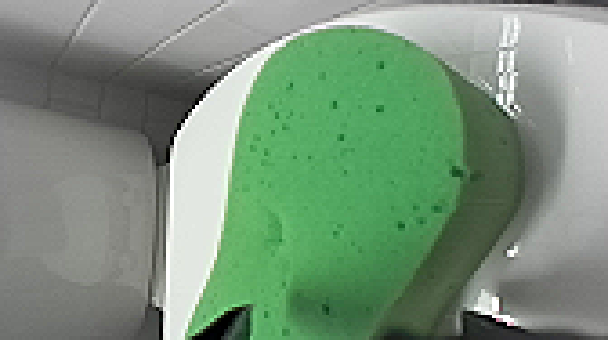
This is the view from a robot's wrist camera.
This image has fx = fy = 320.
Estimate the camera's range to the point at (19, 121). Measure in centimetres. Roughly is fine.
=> 38
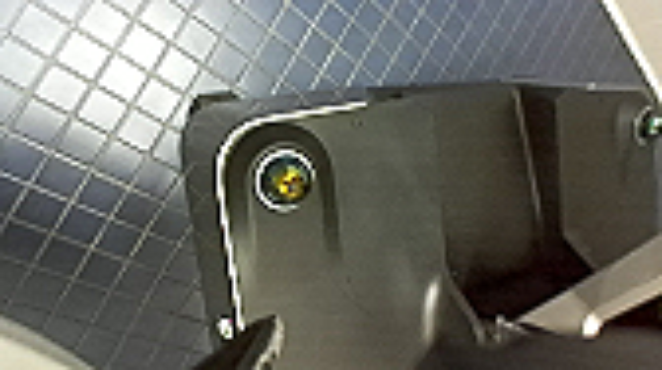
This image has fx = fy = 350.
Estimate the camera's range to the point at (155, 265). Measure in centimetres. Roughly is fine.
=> 53
